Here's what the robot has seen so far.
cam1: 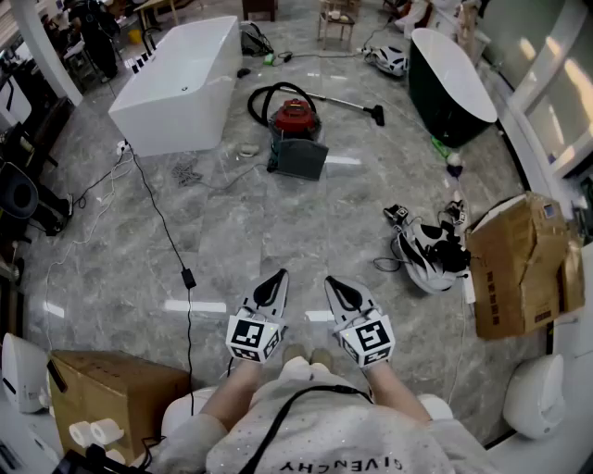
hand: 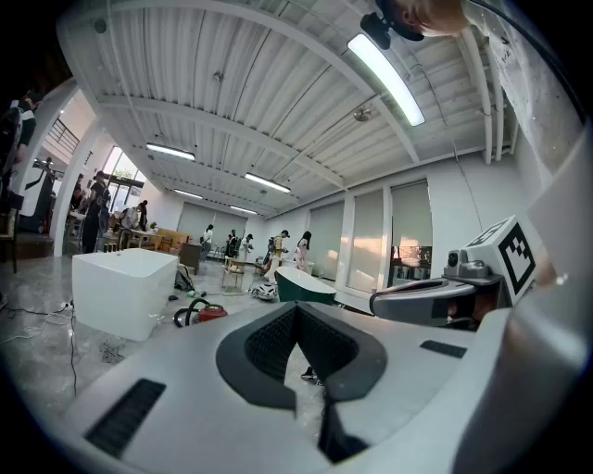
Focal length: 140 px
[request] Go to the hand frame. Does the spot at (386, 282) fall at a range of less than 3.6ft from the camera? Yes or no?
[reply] no
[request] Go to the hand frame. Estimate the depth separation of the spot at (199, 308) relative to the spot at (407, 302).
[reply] 4.8ft
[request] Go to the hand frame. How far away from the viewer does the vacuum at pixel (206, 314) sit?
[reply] 2.7ft
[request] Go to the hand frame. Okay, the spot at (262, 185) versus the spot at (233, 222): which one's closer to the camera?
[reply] the spot at (262, 185)
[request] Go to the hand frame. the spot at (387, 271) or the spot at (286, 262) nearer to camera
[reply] the spot at (387, 271)
